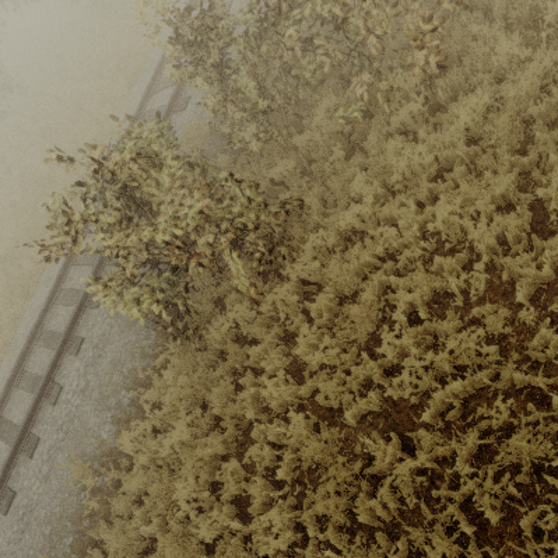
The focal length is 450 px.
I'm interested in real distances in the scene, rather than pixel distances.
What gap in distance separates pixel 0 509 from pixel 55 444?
1555mm

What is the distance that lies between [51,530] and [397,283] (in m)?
7.17

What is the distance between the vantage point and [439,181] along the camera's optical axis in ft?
20.5

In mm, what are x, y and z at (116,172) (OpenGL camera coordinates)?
(-2120, 1371, -6136)

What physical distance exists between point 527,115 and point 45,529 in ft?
32.3

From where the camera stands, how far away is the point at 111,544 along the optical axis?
650 centimetres

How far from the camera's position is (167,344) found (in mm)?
7910

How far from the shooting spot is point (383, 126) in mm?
7721

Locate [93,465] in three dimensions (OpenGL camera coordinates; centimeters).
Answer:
(-327, -332, -784)

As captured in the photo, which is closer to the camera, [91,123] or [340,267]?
[340,267]

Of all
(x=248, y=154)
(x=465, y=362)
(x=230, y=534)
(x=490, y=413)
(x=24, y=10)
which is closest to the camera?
(x=490, y=413)

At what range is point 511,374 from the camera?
460 cm

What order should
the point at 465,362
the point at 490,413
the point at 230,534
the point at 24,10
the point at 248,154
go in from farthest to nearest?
the point at 24,10
the point at 248,154
the point at 230,534
the point at 465,362
the point at 490,413

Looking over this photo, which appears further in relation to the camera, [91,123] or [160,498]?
[91,123]

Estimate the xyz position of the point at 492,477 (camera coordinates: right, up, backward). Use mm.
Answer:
(2107, -1957, -4161)

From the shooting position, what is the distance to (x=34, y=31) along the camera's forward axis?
93.9 feet

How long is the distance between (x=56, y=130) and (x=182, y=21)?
490 inches

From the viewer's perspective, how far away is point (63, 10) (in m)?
26.6

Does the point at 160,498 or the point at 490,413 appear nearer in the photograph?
the point at 490,413

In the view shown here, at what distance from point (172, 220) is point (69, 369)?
5003mm

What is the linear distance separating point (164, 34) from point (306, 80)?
28.0 feet

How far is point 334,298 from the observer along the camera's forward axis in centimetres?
672

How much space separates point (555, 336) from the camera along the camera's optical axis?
4.40 m
